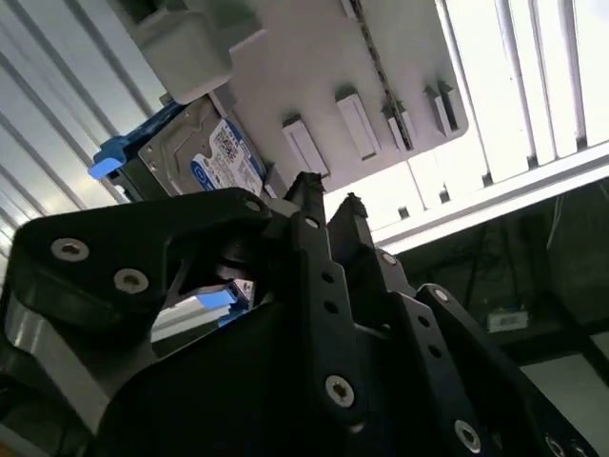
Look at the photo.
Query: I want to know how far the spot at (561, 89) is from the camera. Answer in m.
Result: 0.296
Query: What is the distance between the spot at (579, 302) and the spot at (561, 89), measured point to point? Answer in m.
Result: 1.553
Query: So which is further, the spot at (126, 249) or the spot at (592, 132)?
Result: spot at (592, 132)
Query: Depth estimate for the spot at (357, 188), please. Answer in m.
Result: 0.348
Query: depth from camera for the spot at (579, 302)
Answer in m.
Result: 1.492
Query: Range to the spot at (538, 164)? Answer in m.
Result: 0.332
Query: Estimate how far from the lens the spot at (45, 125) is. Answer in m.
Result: 0.323
